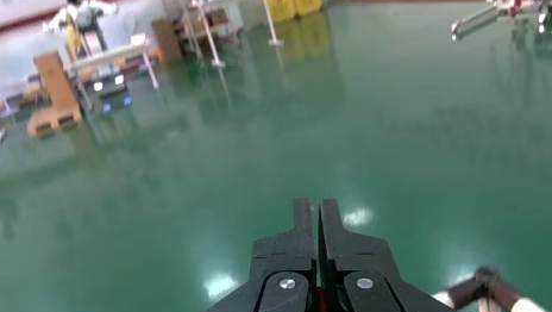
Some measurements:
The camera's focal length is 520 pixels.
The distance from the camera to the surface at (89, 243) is 336 centimeters.
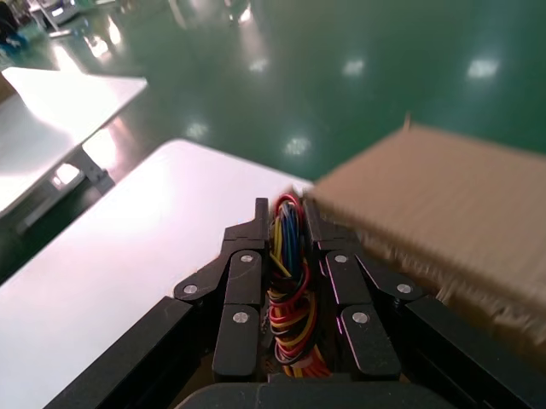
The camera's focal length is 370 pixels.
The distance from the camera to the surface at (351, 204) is 24 centimeters.
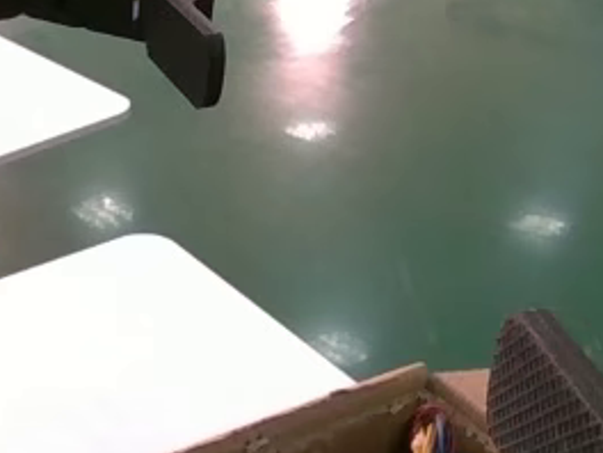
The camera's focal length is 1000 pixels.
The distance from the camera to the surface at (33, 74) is 163 centimeters.
